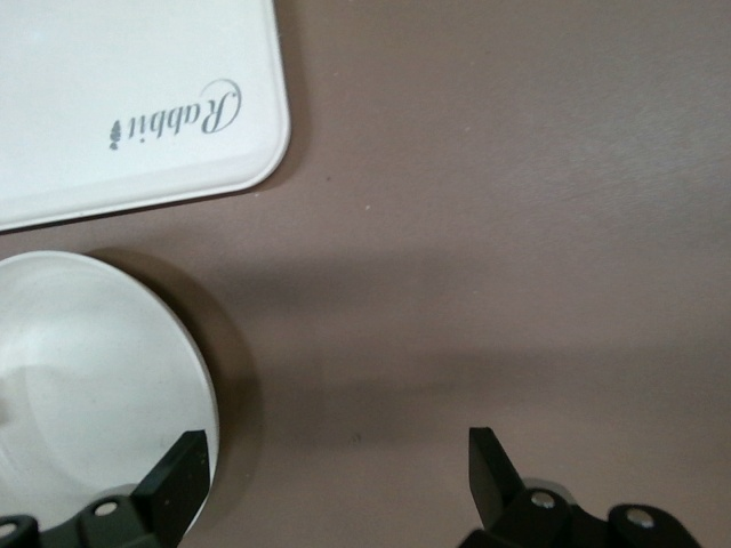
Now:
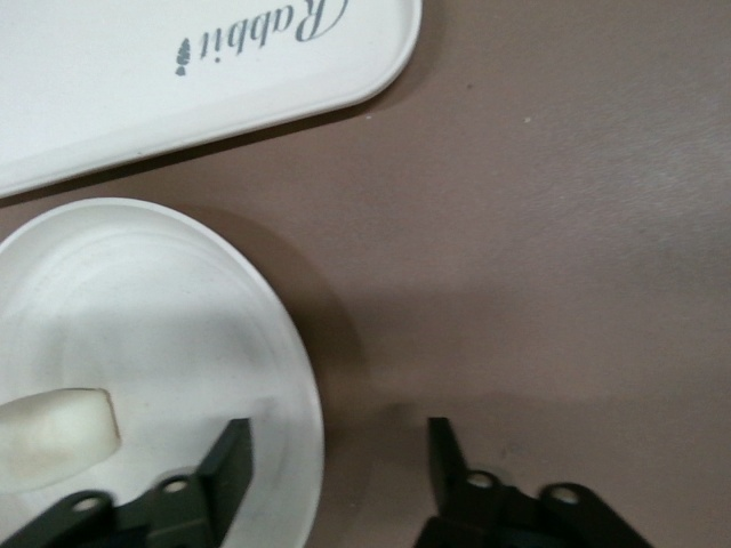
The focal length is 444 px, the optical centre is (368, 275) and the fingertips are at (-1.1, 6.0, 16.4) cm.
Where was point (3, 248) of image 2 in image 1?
out of view
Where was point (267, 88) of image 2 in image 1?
[181, 167]
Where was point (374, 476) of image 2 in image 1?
[262, 455]
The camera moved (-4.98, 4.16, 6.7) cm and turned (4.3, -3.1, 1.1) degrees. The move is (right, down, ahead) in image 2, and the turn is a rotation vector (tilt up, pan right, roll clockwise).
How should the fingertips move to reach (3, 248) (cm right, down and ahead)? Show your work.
Match in image 1: out of view, so can't triangulate
Estimated depth ≈ 20.5 cm
Right of the camera ≈ -17.1 cm
Down from the camera ≈ -1.3 cm
From the fingertips = (right, down, depth) - fingertips = (-17.1, -1.3, 20.5) - (-1.1, 6.0, 16.4) = (-16.0, -7.3, 4.1) cm
If I closed now, would that point be between the fingertips? no
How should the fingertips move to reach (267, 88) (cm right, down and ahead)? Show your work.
Match in image 1: (181, 167)
Lens distortion: small
Without the rotation = (181, 167) rotated by (-4.3, 3.1, -1.1) degrees = (210, 207)
Shift in y = 207 - 88 = 119 px
Pixels from centre = 207 - 275 = -68 px
Depth = (focal length * move down - pixels from centre * move ahead) / shift = (444 * 4.16 - (-68) * 6.7) / 119 = (1847.04 - (-455.6)) / 119 = 2302.64 / 119 = 19.3 cm
Right of the camera = (x - centre x) * depth / focal length = (267 - 368) * 19.3 / 444 = -4.4 cm
Down from the camera = (y - centre y) * depth / focal length = (88 - 275) * 19.3 / 444 = -8.1 cm
From the fingertips = (right, down, depth) - fingertips = (-4.4, -8.1, 19.3) - (-1.1, 6.0, 16.4) = (-3.3, -14.1, 2.9) cm
If I closed now, would that point be between the fingertips? no
